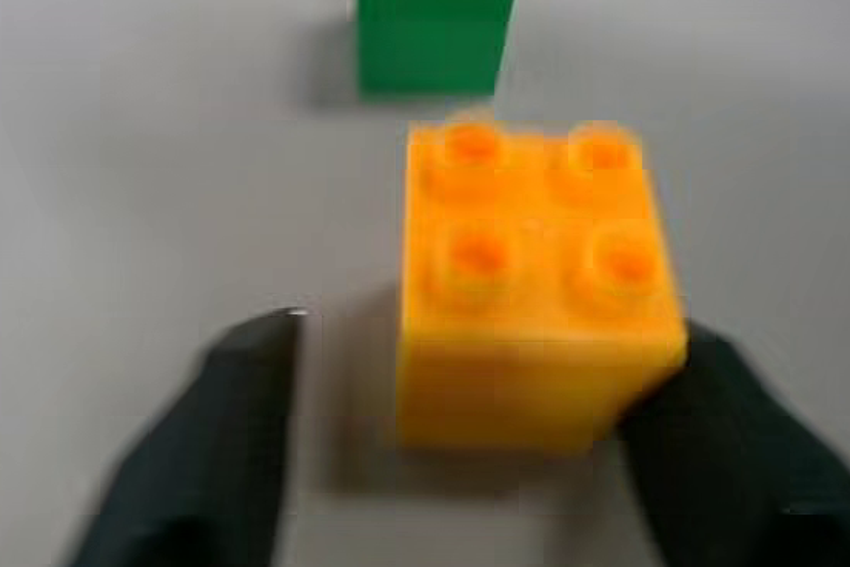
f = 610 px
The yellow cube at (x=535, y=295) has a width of 1.4 inches.
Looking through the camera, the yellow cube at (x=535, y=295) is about 2.9 inches away.
